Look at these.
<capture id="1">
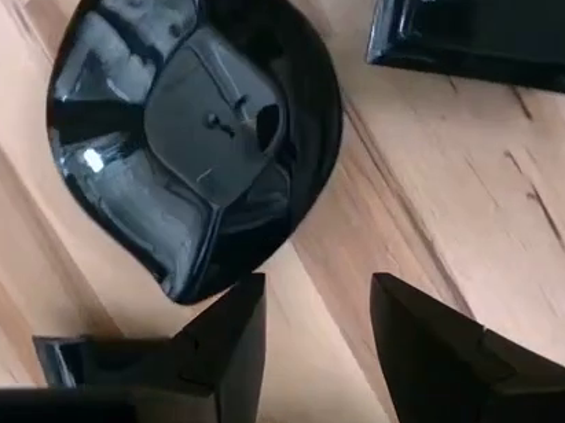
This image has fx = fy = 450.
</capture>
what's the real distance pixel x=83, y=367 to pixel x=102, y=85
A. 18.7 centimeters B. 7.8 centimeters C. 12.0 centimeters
C

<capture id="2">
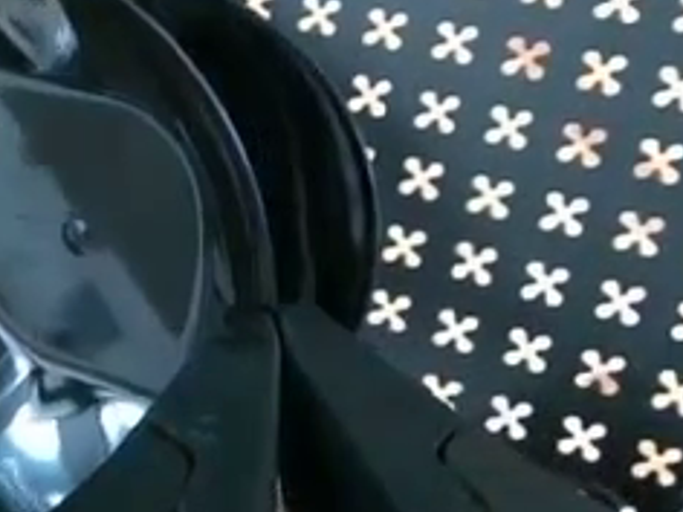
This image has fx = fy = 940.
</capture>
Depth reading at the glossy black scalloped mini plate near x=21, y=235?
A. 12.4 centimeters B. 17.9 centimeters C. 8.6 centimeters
A

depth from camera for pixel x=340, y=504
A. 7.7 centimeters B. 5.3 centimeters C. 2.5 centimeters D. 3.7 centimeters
A

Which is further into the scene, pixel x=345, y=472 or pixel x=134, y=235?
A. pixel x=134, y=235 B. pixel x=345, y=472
A

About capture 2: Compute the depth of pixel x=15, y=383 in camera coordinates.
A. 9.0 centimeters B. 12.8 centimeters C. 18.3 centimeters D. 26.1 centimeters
B

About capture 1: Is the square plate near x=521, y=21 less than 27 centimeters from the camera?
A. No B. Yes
B

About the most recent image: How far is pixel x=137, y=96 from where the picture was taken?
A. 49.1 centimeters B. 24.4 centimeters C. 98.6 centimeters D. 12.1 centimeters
D

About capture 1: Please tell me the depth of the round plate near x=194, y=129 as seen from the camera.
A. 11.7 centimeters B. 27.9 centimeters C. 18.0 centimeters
A

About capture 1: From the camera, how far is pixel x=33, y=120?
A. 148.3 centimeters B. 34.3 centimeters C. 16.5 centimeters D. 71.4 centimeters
C

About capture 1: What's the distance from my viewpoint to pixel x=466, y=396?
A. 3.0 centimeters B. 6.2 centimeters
B

